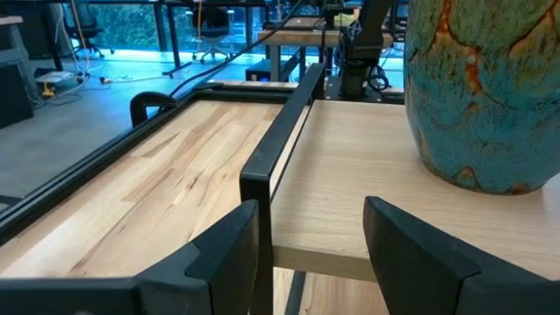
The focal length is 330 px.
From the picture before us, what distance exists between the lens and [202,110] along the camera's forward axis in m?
0.767

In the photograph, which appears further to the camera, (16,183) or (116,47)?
(116,47)

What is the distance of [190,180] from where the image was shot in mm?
486

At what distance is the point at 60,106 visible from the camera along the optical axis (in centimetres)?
369.3

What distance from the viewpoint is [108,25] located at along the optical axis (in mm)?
4675

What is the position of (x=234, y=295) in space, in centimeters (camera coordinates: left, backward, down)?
(1.0, -7.4, 3.1)

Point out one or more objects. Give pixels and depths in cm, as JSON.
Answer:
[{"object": "large glazed mug", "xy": [508, 69], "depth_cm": 12.1}]

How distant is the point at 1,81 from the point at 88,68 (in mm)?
1933

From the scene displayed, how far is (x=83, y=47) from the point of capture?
186.48 inches

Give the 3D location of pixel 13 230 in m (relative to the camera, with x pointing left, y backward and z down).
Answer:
(0.306, -0.378, 0.083)

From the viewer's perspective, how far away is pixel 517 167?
145 millimetres

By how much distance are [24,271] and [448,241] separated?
400 mm

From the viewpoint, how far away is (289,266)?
5.40 inches

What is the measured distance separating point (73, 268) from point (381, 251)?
335 millimetres

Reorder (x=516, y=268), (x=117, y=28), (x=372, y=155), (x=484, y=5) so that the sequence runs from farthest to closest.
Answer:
(x=117, y=28), (x=372, y=155), (x=484, y=5), (x=516, y=268)

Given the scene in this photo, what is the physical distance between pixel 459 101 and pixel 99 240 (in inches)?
14.67

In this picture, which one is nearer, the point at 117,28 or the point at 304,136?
the point at 304,136

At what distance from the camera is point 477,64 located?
0.417ft
